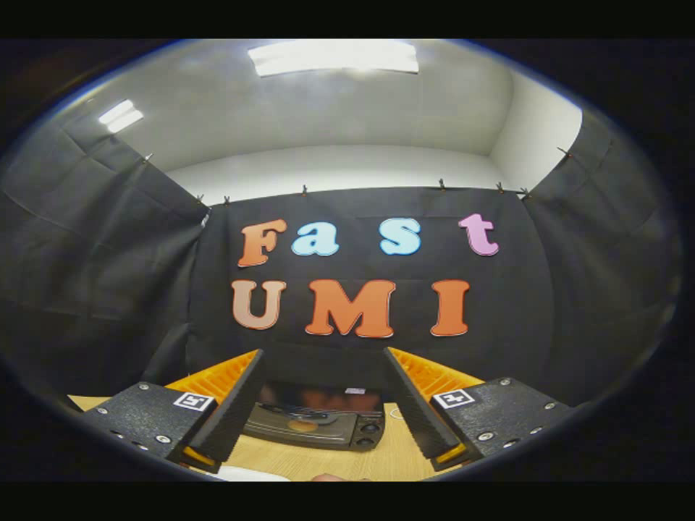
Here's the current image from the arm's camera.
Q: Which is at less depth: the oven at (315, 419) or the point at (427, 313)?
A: the oven at (315, 419)
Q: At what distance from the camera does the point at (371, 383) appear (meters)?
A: roughly 0.835 m
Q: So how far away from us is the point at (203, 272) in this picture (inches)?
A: roughly 42.5 in
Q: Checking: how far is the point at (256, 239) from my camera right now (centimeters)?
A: roughly 116.5 cm
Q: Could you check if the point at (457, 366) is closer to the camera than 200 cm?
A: yes
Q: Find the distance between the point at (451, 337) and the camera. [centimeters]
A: roughly 88.9 cm
